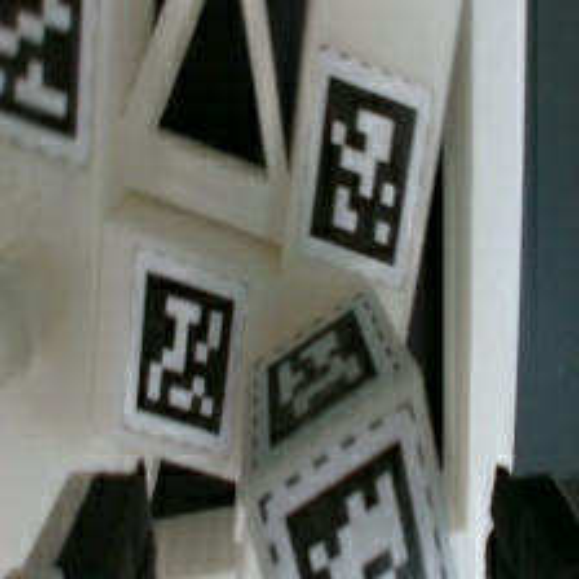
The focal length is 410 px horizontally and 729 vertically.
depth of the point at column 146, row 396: 99 millimetres.
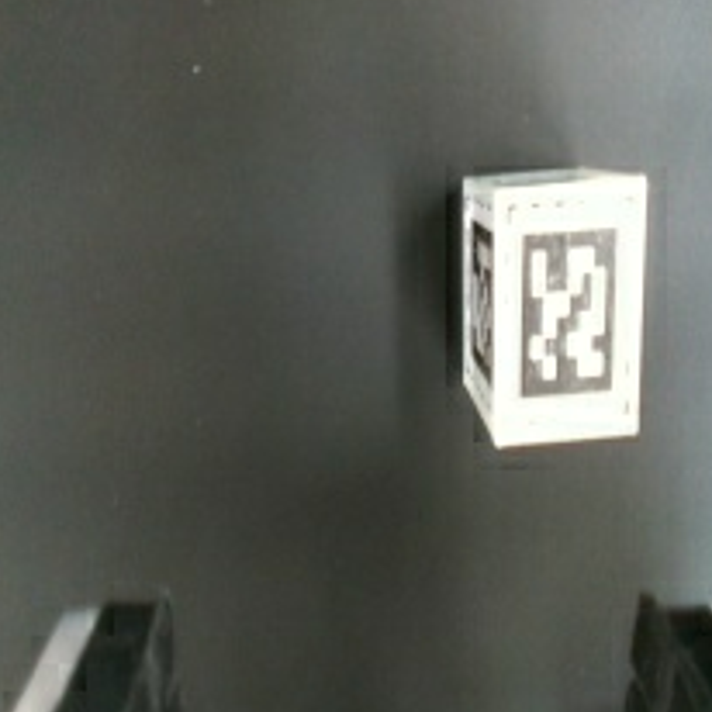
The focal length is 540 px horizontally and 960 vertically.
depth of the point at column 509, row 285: 113 millimetres.
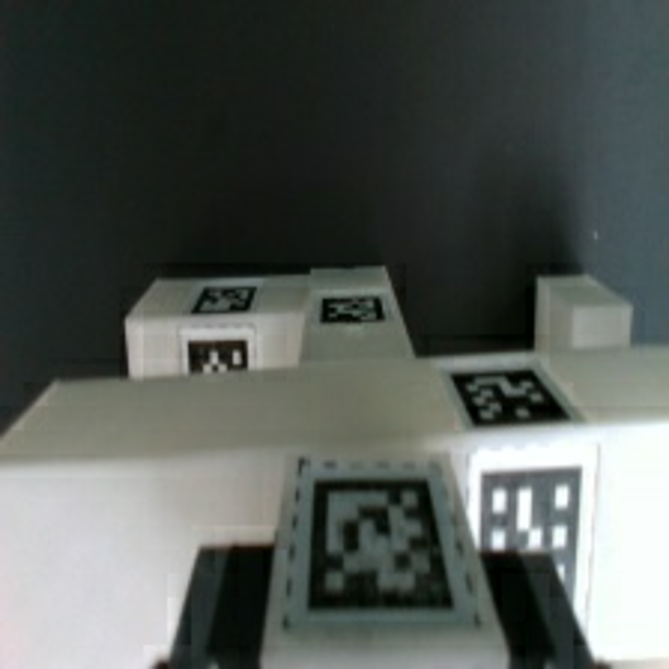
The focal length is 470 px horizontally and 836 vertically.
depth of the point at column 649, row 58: 179 millimetres.
